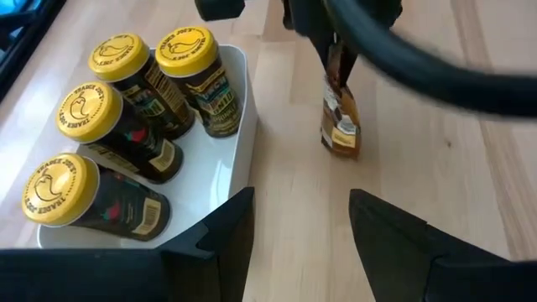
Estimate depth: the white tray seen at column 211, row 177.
Depth: 0.280 m.
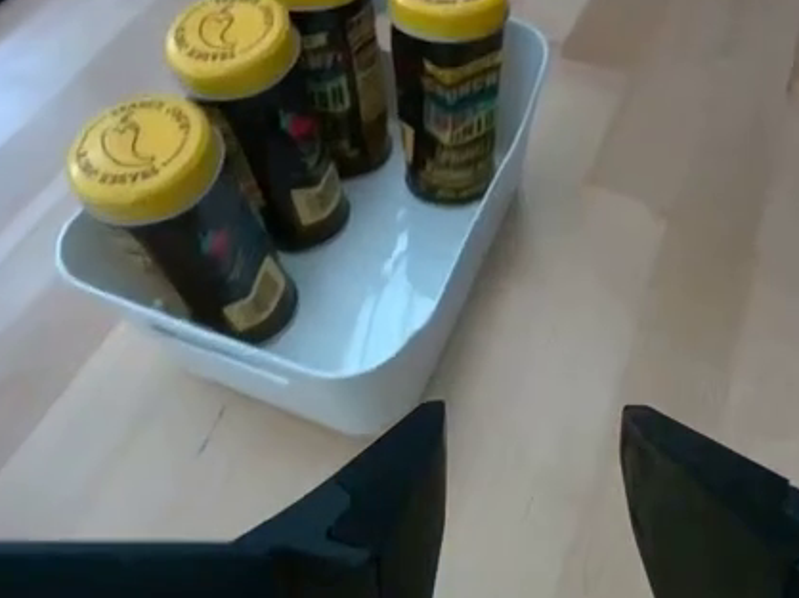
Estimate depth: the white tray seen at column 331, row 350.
Depth: 0.285 m.
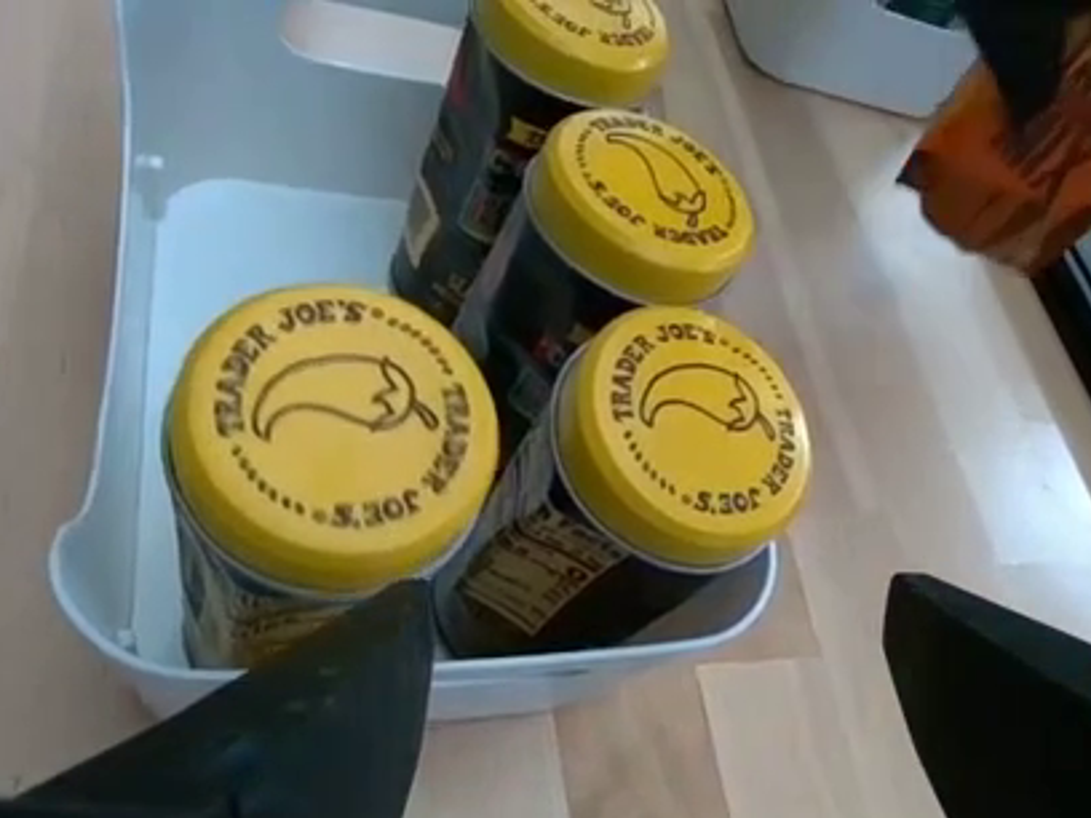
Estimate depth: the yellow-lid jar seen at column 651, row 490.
Depth: 0.145 m.
